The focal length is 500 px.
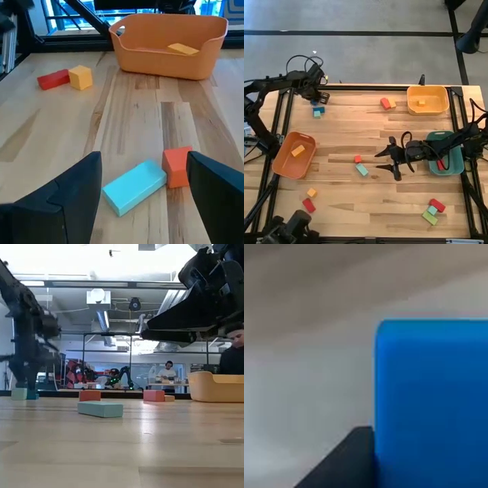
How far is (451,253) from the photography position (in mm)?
126

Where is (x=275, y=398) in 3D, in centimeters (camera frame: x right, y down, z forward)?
(-2.4, 0.9, 13.8)

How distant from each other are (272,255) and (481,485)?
0.269 feet

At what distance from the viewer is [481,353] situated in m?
0.08

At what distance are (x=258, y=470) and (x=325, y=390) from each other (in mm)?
30

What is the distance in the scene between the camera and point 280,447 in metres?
0.14

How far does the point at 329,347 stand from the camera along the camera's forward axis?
0.13 metres

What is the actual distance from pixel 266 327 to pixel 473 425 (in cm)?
7.1

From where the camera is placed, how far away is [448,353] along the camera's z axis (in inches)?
3.28

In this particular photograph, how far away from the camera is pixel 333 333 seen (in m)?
0.13

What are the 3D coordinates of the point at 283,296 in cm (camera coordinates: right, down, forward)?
(-2.2, -1.8, 13.4)

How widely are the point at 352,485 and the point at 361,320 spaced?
0.204 ft

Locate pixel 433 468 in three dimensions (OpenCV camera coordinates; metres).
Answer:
(0.012, 0.018, 0.086)

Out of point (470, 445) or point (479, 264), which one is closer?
point (470, 445)

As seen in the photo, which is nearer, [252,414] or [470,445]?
[470,445]

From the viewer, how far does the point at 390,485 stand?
0.284 ft

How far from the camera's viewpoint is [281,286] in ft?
0.44

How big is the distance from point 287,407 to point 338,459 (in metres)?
0.05

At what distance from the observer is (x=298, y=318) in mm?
134
